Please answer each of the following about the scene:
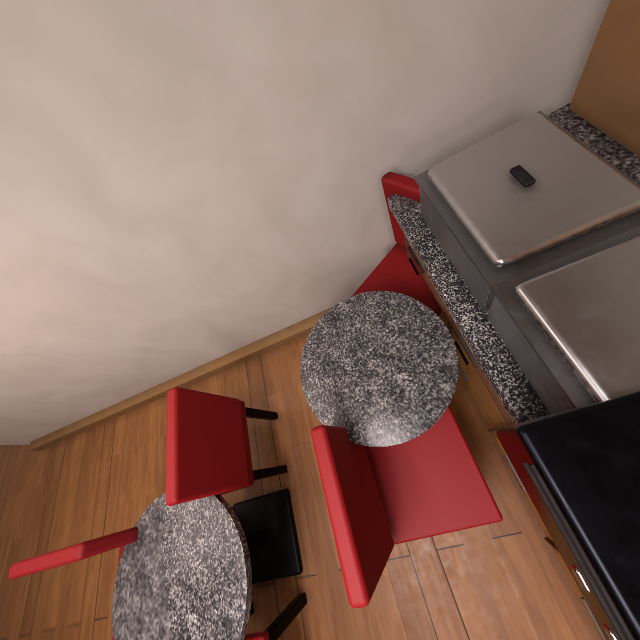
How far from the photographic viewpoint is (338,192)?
1242 mm

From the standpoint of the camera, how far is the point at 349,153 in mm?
1100

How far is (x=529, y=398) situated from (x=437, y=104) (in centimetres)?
107.5

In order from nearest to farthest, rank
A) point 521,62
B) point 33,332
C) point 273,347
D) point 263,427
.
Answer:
point 521,62 < point 33,332 < point 263,427 < point 273,347

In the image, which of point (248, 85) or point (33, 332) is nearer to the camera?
point (248, 85)

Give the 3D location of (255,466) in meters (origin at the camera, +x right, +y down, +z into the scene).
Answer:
(-0.462, 1.050, 1.954)

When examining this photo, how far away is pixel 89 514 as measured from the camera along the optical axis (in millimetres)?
2357

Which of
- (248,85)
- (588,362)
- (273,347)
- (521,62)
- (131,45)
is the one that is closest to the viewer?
(588,362)

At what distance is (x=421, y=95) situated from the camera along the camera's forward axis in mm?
985

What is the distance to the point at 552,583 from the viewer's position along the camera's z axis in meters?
1.23

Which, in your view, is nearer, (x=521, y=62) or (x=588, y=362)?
(x=588, y=362)

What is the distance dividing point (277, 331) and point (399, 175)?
1.42 m

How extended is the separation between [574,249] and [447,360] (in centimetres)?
52.3

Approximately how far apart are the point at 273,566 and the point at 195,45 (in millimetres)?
2389

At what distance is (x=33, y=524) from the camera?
2.56 m

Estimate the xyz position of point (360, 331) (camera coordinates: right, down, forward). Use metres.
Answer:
(0.185, 0.053, 1.248)

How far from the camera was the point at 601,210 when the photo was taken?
0.67 meters

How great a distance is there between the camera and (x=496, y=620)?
1.25m

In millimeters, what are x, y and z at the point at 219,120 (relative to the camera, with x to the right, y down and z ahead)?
(-330, -655, 895)

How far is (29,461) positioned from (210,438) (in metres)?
3.23

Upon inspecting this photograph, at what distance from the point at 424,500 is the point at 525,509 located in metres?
0.65

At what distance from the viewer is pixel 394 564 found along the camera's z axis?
1.46m

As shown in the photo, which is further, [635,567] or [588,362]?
[588,362]
